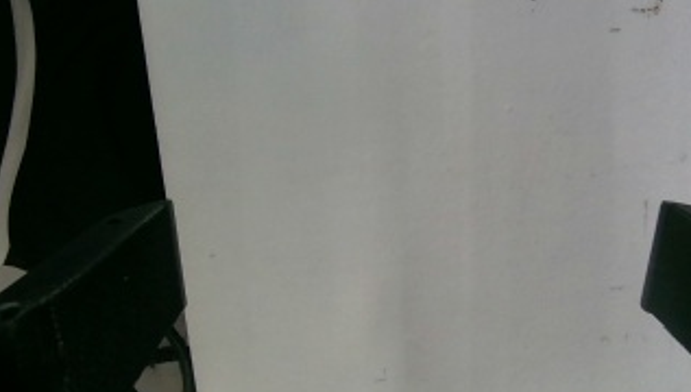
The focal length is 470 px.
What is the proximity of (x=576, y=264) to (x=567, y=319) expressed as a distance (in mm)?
29

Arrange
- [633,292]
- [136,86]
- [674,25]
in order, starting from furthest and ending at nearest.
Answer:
1. [136,86]
2. [633,292]
3. [674,25]

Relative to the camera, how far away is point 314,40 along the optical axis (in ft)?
0.74

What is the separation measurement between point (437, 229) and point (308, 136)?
0.08 meters

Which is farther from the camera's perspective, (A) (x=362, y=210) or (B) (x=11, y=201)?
(B) (x=11, y=201)

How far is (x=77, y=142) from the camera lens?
33.2 centimetres

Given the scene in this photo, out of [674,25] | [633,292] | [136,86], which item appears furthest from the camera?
[136,86]

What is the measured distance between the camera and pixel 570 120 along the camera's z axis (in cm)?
22.1

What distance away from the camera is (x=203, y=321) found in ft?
0.82

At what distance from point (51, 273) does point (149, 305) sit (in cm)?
1.9

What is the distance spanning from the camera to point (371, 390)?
0.25 meters

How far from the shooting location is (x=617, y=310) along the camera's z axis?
9.16 inches

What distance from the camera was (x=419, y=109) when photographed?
0.23 metres

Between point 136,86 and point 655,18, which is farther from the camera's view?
point 136,86

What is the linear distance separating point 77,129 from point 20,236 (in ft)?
0.30

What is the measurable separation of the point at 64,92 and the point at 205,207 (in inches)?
6.53

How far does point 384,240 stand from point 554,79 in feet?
0.37

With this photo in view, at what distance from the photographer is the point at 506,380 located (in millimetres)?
243

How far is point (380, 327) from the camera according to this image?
0.24 metres

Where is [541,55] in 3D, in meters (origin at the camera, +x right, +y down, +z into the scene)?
(0.092, -0.066, 0.217)

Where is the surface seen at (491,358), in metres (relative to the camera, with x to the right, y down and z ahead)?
(0.076, 0.084, 0.242)

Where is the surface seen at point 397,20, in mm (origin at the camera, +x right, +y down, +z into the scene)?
(25, -83, 220)
